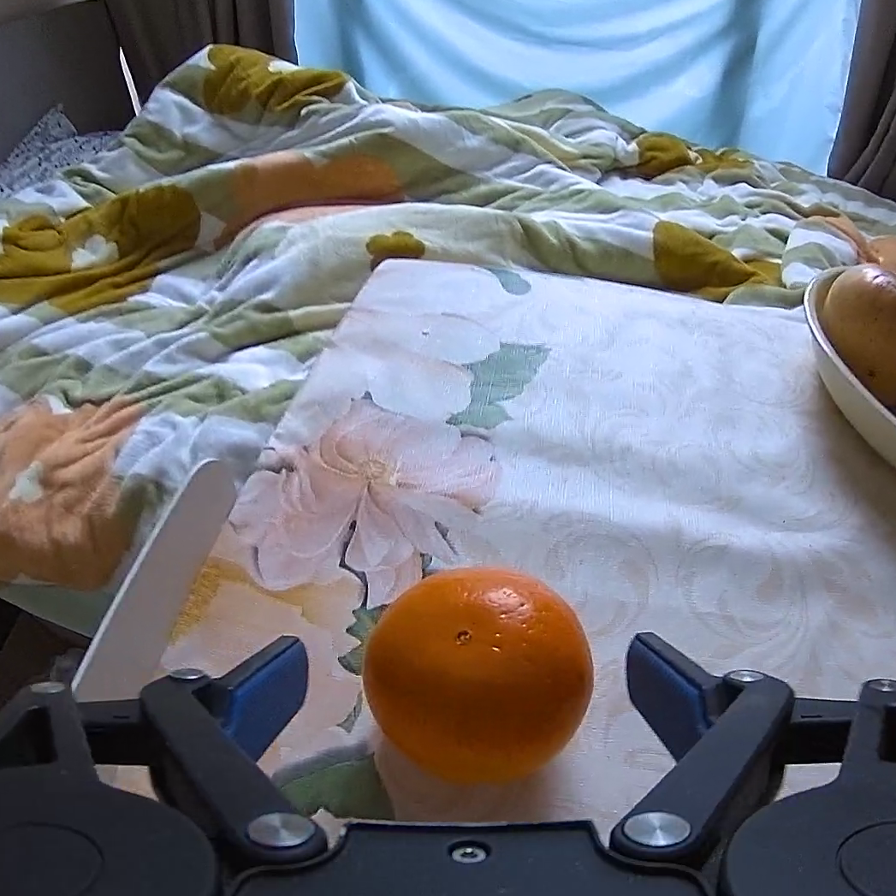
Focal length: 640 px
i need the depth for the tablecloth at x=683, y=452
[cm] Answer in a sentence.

From the viewpoint of this photo, the tablecloth is 24.8 cm away.

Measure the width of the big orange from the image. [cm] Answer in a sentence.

Side to side, the width of the big orange is about 5.7 cm.

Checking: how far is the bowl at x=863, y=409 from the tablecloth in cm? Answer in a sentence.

The estimated distance from the tablecloth to the bowl is 8.5 cm.

